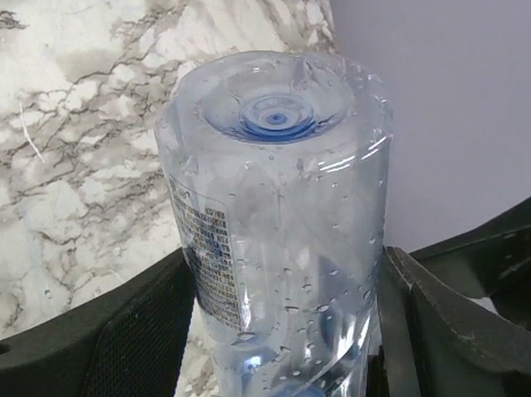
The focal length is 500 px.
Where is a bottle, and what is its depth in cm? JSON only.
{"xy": [275, 119], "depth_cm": 11.2}
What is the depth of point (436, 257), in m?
0.206
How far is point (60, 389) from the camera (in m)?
0.068
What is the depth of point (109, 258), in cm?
35.8
